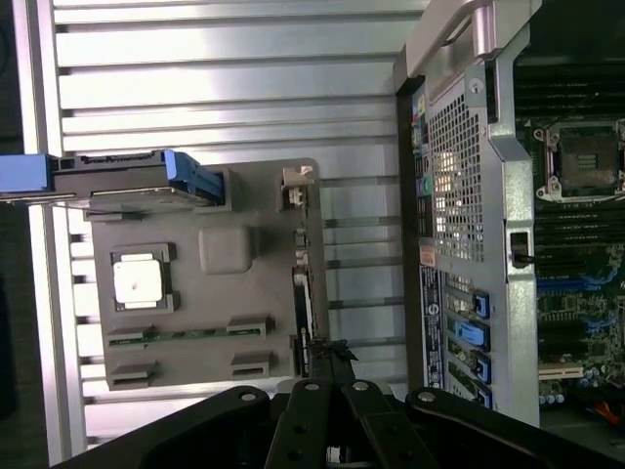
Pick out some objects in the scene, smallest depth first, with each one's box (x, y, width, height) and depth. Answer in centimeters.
1. silver computer case: [394, 0, 147, 425]; 25.5 cm
2. green RAM stick: [109, 328, 152, 18]; 34.9 cm
3. green motherboard: [518, 120, 107, 286]; 36.3 cm

